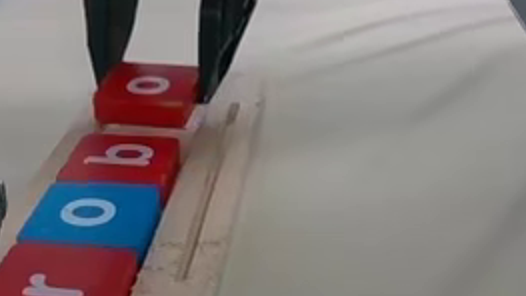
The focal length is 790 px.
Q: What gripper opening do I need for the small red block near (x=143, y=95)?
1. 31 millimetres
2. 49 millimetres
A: 1
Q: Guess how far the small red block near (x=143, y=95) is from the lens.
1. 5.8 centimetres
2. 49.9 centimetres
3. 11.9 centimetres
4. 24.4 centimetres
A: 4
